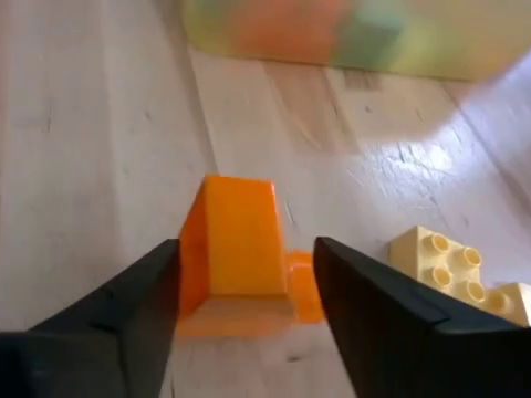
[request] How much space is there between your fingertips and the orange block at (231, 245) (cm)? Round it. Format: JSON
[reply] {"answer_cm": 3}
